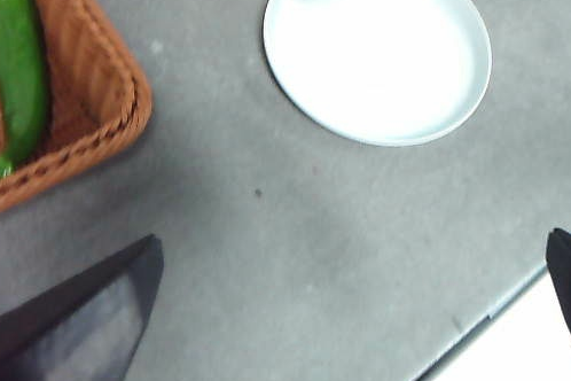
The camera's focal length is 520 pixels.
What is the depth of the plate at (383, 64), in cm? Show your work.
True size ≈ 18.6 cm
Edge pixels: (267, 60), (490, 44)
Size in the image = √((490 − 267)² + (60 − 44)²) = 224 px
Depth = focal length × true size ÷ size in the image = 520 × 18.6 ÷ 224 = 43.2 cm
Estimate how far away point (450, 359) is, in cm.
34.0
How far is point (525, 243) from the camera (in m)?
0.386
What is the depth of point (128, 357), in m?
0.108
